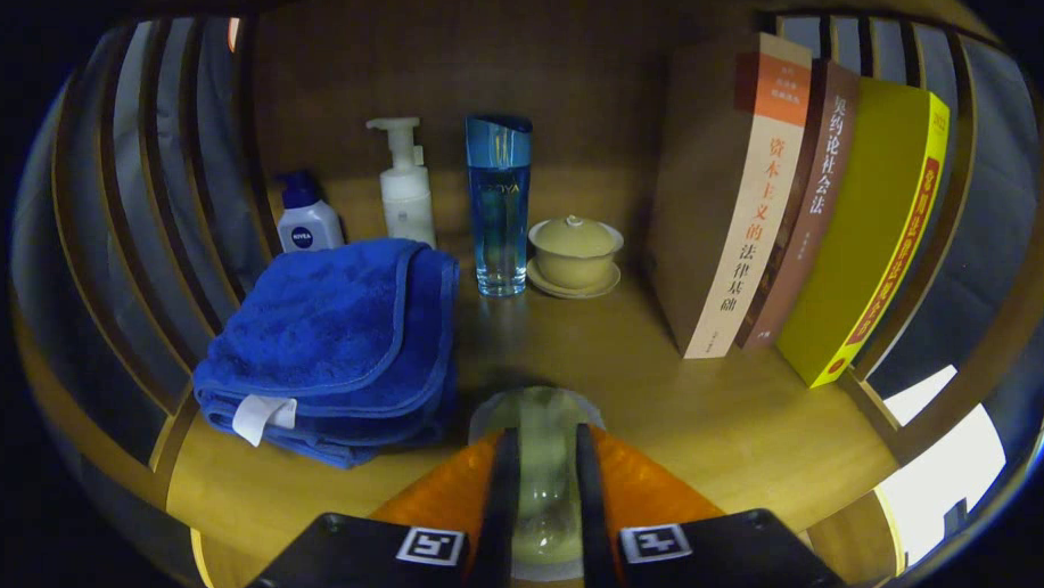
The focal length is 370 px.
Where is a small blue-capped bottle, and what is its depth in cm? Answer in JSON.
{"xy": [500, 133], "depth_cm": 25.3}
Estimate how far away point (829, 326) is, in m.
0.223
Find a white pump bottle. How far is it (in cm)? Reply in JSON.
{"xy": [403, 179], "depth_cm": 29.2}
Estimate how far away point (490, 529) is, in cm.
7.1
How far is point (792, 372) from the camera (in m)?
0.261
